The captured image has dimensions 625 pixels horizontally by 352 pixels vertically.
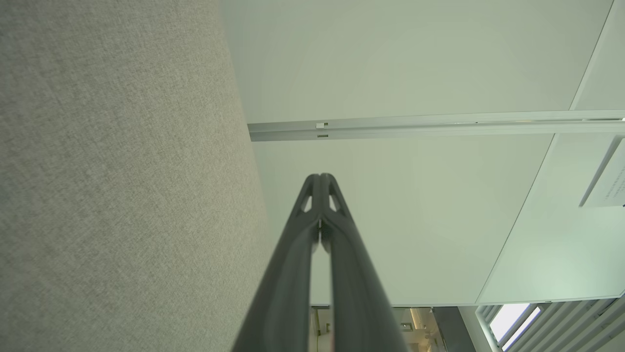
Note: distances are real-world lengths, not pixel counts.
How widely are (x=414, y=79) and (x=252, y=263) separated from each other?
1.800 feet

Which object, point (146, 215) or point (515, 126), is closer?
point (146, 215)

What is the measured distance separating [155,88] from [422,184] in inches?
29.60

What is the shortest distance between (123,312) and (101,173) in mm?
92

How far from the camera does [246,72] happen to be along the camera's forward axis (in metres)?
0.636

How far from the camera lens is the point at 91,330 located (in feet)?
0.419

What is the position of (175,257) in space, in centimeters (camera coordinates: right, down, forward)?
(-11.6, 7.6, 20.0)

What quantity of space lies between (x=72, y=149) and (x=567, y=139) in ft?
3.378

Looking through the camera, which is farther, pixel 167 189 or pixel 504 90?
pixel 504 90

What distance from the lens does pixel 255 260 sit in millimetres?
398

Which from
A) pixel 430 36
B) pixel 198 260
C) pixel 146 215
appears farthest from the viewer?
pixel 430 36

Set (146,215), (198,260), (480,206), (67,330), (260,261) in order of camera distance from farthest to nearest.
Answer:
(480,206), (260,261), (198,260), (146,215), (67,330)

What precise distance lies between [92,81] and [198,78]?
0.406ft

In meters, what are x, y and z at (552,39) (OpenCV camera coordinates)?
(0.576, -0.310, 0.530)

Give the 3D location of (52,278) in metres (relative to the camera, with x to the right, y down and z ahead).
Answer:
(-0.129, 0.055, 0.110)

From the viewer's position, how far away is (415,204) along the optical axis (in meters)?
0.802

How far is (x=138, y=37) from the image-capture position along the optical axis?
0.542 ft

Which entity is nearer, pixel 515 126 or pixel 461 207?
pixel 515 126

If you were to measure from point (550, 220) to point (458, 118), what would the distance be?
603 millimetres

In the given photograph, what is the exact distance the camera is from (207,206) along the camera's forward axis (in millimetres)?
253

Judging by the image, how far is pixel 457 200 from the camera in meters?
0.786

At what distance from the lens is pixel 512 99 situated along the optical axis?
1.939 feet

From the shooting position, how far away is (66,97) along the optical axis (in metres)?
0.117
